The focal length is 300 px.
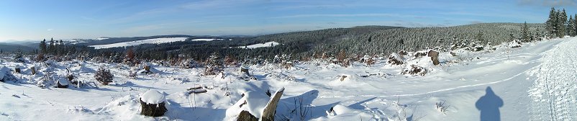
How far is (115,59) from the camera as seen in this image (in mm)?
27469

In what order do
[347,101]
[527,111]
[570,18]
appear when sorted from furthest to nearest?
[570,18] > [347,101] > [527,111]

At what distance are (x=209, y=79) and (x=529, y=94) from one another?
459 inches

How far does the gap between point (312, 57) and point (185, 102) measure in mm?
25151

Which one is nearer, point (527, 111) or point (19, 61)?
point (527, 111)

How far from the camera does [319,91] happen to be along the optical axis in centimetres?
948

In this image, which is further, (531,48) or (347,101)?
(531,48)

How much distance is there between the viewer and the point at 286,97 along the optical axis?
8.95m

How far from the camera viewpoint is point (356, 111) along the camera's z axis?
238 inches

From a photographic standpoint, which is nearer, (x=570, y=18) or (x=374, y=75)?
(x=374, y=75)

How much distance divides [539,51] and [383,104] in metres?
17.0

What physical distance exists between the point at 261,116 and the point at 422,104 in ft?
11.6

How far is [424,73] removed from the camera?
480 inches

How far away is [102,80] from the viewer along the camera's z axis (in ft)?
37.8

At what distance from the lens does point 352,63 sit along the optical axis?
67.8 feet

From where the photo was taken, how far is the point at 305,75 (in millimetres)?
14547

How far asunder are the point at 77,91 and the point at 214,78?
5682 mm

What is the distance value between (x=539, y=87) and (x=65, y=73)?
17.5 meters

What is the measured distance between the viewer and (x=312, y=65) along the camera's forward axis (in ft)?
68.9

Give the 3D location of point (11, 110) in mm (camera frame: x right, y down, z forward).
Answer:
(-5410, 975, 5949)

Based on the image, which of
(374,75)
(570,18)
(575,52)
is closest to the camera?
(374,75)

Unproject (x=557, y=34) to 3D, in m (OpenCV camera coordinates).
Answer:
(58.65, -5.73, 66.56)

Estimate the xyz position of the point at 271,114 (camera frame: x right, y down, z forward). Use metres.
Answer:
(-0.31, 1.00, 5.61)
